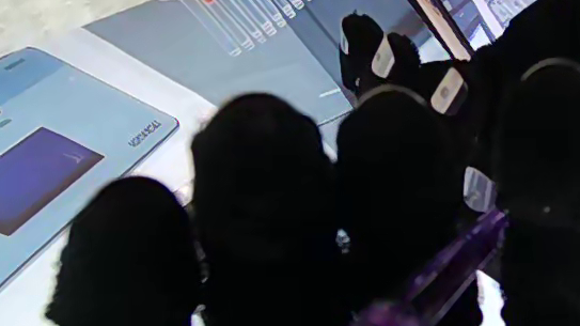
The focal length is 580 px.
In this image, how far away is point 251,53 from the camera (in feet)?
3.135

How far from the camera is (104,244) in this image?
0.300ft

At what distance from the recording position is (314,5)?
113.4cm

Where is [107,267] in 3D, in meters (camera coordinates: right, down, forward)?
(-0.025, 0.015, 0.091)

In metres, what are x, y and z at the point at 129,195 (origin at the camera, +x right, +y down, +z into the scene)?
(-0.023, 0.005, 0.094)

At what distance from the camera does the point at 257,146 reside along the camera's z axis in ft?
0.287

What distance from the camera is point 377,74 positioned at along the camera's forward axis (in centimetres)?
20.0

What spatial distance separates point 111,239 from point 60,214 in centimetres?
59.5

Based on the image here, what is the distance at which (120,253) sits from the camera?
91mm

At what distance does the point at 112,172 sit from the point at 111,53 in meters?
0.168

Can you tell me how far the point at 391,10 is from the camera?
4.010 feet

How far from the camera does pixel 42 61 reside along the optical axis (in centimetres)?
72.9

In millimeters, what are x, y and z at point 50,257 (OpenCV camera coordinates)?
(-219, 90, 625)

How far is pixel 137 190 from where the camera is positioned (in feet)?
0.310
